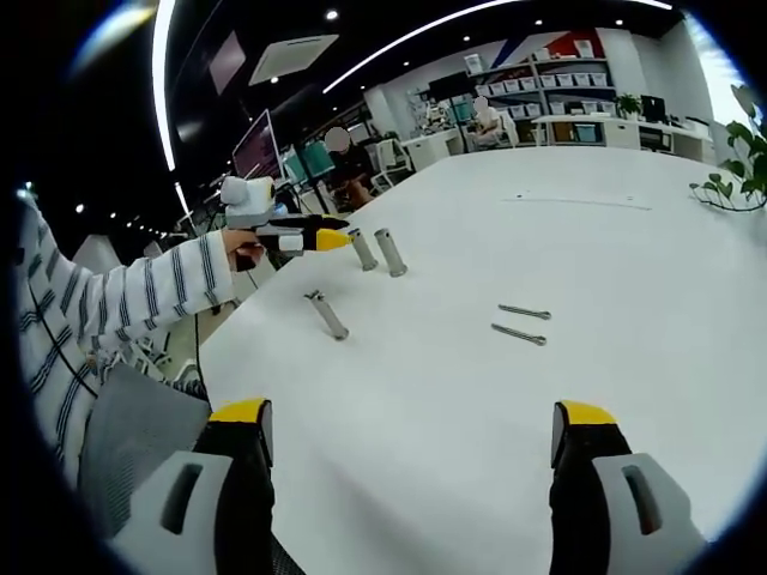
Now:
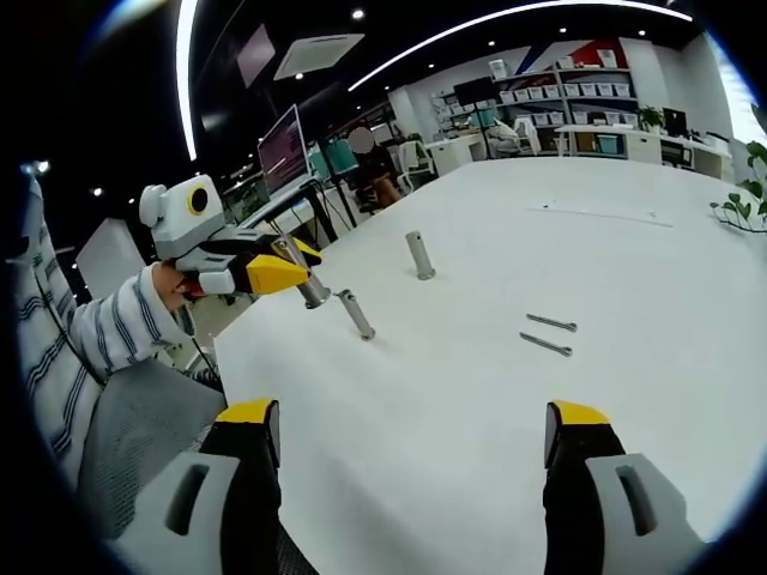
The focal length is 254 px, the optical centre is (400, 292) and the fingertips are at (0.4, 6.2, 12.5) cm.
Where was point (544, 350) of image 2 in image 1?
[517, 341]
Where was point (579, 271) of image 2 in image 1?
[553, 258]
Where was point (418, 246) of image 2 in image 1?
[388, 243]
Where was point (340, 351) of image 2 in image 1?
[315, 352]
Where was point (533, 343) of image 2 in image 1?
[506, 333]
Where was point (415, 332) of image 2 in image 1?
[386, 329]
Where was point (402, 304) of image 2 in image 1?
[373, 303]
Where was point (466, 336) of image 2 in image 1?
[437, 330]
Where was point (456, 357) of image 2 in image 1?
[427, 353]
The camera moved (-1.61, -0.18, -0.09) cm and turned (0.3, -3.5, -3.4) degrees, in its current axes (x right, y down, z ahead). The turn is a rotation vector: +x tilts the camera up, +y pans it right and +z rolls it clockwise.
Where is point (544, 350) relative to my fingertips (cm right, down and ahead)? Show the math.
Match in image 1: (517, 341)
Lens distortion: too large to triangulate
Depth ≈ 18.8 cm
Right of the camera ≈ 12.2 cm
Down from the camera ≈ 4.9 cm
Offset = (right, down, depth) − fingertips = (12.2, 4.9, 18.8) − (0.4, 6.2, 12.5) = (11.8, -1.3, 6.3) cm
Between the fingers? no
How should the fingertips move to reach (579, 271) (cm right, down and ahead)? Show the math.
Match in image 1: (553, 258)
Lens distortion: too large to triangulate
Depth ≈ 24.4 cm
Right of the camera ≈ 21.0 cm
Down from the camera ≈ -2.5 cm
Offset = (right, down, depth) − fingertips = (21.0, -2.5, 24.4) − (0.4, 6.2, 12.5) = (20.6, -8.7, 11.9) cm
Between the fingers? no
